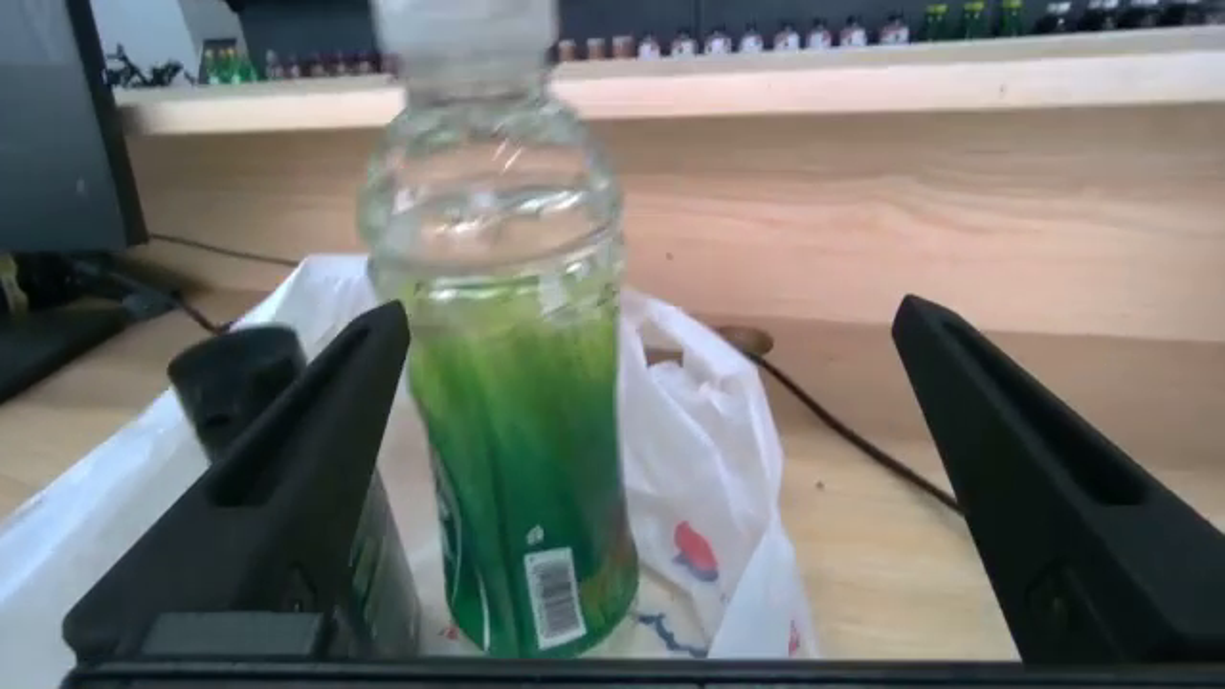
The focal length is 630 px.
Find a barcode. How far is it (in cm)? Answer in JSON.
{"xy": [552, 594], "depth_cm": 20.6}
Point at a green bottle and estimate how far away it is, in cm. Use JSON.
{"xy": [502, 383], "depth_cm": 17.2}
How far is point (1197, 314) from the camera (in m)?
0.404
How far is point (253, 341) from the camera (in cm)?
17.4
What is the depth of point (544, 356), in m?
0.172
